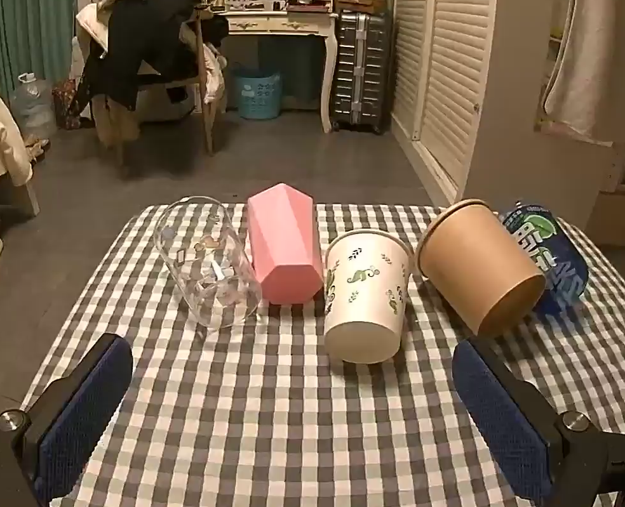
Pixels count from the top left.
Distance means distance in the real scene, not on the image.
Q: From the spot at pixel (154, 218), how far is the spot at pixel (275, 119)?
A: ~2.152 meters.
Q: Less than 0.1 meters from the camera: is that where the white leaf-print paper cup is? Yes or no? If it isn't there, say absent.
A: No.
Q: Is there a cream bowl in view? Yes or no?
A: No.
Q: Can you estimate how far the spot at pixel (586, 160) is from the checkered table at (281, 460)? If it isn't there, say absent.
A: ~1.440 meters.
Q: From the camera's point of view, is the wardrobe or the spot at pixel (2, 117) farther away? If it isn't there, say absent.
A: The wardrobe.
Q: Give a pixel on the brown paper cup, and its distance along the optical axis in metres. If it isn't there, say absent.
A: (481, 269), 0.275 meters
